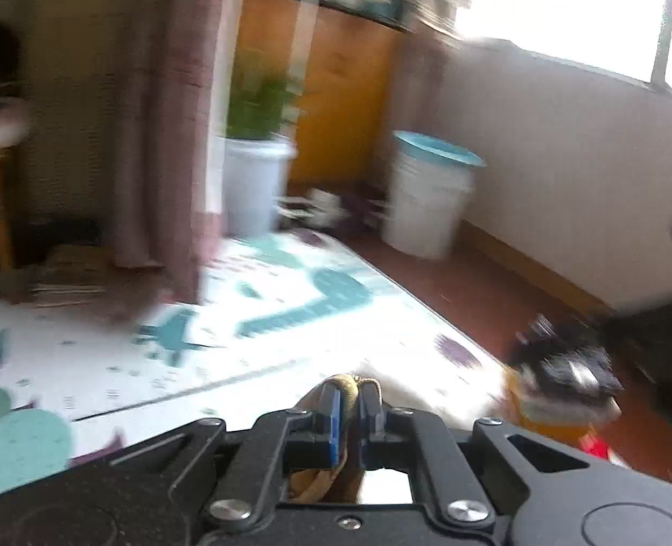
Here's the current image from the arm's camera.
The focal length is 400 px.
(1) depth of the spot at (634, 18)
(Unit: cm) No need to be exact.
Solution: Estimated at 96 cm.
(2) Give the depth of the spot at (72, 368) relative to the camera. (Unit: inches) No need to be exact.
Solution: Roughly 28 in from the viewpoint.
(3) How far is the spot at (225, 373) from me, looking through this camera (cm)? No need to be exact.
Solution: Somewhere near 80 cm.
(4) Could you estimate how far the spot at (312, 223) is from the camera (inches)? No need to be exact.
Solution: I'd say 64 in.
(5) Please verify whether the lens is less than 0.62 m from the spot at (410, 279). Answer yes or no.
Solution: no
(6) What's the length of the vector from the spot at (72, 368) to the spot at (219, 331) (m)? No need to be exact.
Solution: Roughly 0.37 m in a straight line.
